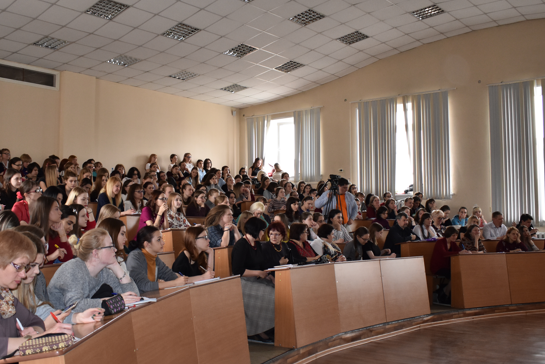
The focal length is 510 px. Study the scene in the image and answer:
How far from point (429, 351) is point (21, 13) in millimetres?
7689

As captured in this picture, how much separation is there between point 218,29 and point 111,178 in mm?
4044

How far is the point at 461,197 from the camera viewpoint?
1143 centimetres

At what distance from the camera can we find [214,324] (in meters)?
3.42

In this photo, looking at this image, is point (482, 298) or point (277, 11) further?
point (277, 11)

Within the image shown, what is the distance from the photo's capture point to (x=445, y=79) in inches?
461

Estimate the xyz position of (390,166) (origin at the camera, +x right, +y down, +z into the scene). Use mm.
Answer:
(2785, -374, 12246)

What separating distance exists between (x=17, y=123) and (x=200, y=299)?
8572 millimetres

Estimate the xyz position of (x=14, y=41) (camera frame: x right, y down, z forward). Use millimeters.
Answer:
(-4755, -2582, 9010)

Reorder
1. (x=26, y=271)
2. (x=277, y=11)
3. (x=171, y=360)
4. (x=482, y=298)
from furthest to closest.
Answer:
1. (x=277, y=11)
2. (x=482, y=298)
3. (x=171, y=360)
4. (x=26, y=271)

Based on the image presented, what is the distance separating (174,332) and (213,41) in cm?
797

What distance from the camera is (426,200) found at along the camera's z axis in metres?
10.9

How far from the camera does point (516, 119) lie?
10877 mm

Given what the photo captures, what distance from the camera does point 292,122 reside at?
564 inches

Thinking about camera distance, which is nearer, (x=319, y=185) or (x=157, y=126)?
(x=319, y=185)

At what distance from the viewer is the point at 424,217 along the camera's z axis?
27.6 feet

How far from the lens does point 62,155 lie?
1073 cm

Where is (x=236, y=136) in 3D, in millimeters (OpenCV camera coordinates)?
(-1095, -1343, 15068)

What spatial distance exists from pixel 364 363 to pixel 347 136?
29.9 feet

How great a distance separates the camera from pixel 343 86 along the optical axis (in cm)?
1321

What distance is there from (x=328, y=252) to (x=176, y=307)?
349 centimetres

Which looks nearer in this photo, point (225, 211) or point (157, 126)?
point (225, 211)

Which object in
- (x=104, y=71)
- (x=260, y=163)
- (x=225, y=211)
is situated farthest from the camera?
(x=260, y=163)
